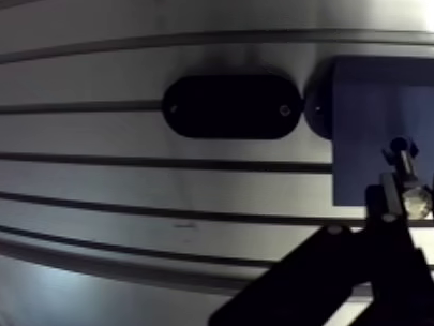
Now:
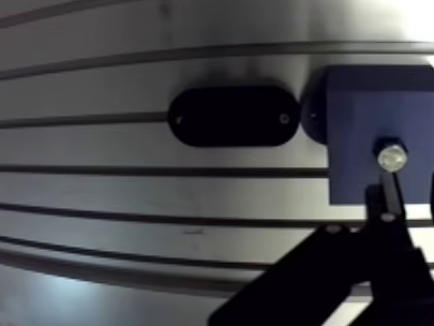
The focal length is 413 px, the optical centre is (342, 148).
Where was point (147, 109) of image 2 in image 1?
[141, 98]
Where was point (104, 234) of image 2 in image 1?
[97, 225]
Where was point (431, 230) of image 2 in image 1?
[432, 230]
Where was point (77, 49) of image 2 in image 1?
[70, 34]
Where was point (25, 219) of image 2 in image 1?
[17, 208]
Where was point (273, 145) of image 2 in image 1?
[273, 138]
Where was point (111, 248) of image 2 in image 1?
[104, 240]
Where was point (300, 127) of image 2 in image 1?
[302, 120]
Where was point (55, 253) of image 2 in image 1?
[47, 244]
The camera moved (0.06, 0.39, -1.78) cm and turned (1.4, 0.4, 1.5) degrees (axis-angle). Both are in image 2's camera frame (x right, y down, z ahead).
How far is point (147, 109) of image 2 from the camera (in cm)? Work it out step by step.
Match in image 1: (141, 98)
Lens distortion: too large to triangulate
Depth by eye ≈ 30.6 cm
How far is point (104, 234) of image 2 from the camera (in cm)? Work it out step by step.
Match in image 1: (97, 225)
Lens distortion: too large to triangulate
Depth by eye ≈ 36.0 cm
